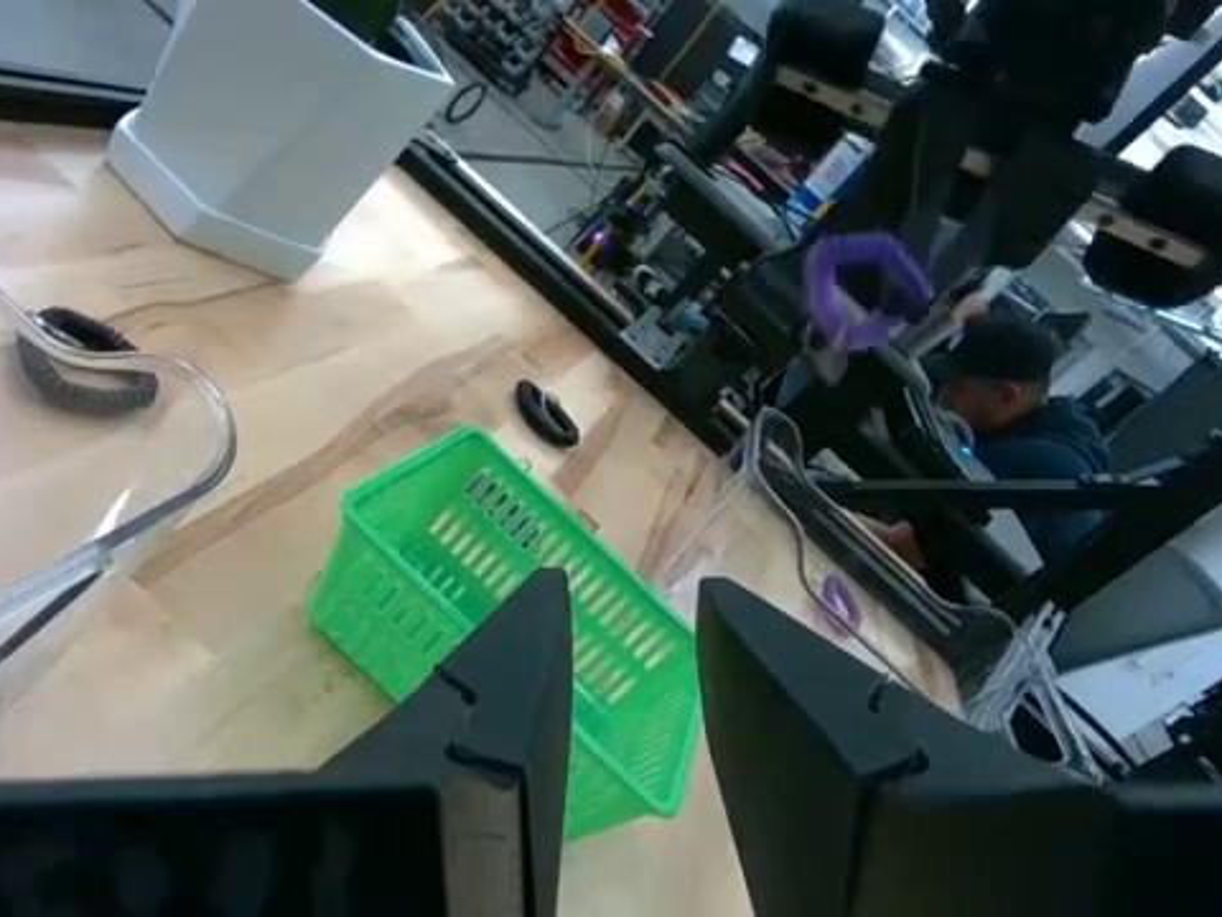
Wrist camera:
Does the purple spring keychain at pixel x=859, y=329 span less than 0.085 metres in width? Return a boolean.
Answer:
True
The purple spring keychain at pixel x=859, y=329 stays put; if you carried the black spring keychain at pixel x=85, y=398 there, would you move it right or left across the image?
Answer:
Right
